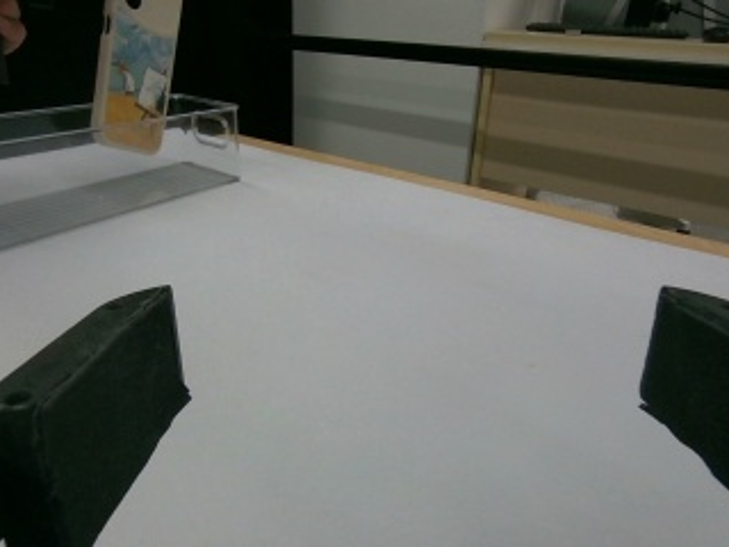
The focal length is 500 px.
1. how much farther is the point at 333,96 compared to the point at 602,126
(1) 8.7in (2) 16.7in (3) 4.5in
(2) 16.7in
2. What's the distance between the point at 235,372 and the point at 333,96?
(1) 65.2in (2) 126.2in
(1) 65.2in
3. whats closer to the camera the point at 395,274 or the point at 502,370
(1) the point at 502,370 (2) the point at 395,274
(1) the point at 502,370
